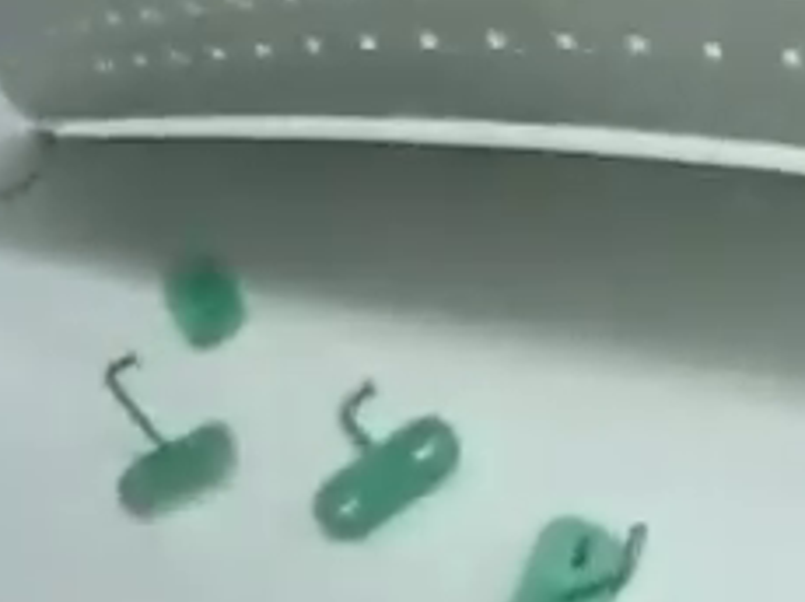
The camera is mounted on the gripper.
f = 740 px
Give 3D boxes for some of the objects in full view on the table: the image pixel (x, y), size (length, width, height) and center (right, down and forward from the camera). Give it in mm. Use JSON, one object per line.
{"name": "small green plastic piece", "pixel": [386, 477], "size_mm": [39, 31, 17], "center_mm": [-2, 50, 204]}

